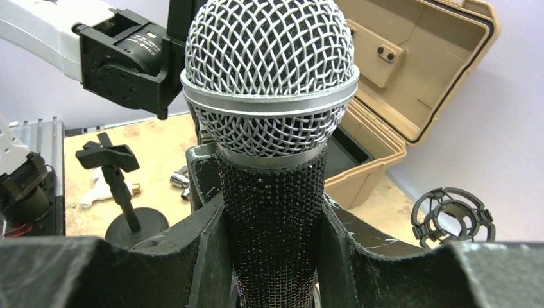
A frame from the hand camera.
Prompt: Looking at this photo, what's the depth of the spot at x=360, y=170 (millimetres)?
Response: around 474 millimeters

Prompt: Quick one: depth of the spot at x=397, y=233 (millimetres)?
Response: around 597 millimeters

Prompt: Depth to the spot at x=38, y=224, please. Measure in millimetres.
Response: around 498 millimeters

